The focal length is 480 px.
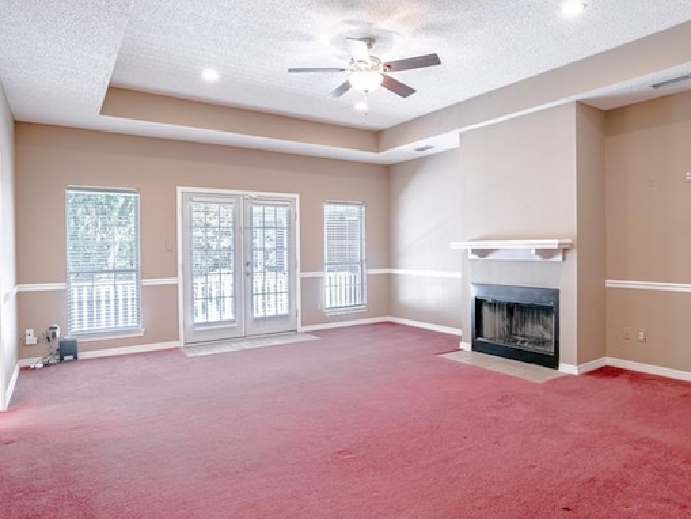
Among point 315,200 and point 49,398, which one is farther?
point 315,200

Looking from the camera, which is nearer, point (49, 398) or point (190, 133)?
point (49, 398)

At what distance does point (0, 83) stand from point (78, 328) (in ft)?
9.43

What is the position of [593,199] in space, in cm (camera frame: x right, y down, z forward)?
(261, -63, 497)

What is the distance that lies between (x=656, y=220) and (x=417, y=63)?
2947 millimetres

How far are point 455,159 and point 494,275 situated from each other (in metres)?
2.13

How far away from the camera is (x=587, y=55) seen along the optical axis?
14.5ft

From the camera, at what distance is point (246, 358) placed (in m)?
5.83

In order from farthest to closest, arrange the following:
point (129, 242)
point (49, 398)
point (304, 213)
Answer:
point (304, 213) > point (129, 242) > point (49, 398)

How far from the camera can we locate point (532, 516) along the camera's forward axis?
7.72 ft

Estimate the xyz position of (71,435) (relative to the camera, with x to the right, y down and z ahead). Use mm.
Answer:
(-1955, 1256, 3553)

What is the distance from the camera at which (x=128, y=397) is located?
173 inches

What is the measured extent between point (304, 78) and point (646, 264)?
4001 millimetres

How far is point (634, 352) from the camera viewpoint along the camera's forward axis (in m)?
4.91

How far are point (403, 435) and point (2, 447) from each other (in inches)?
107

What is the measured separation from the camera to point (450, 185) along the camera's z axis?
710 centimetres

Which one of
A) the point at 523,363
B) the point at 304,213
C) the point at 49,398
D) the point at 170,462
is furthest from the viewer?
the point at 304,213

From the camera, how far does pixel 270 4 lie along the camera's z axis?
3.51 m

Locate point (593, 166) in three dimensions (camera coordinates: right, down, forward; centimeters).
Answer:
(261, -98, 497)

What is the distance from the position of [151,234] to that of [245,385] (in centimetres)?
273

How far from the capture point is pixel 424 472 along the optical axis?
2841mm

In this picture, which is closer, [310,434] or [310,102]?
[310,434]

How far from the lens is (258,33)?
13.0ft
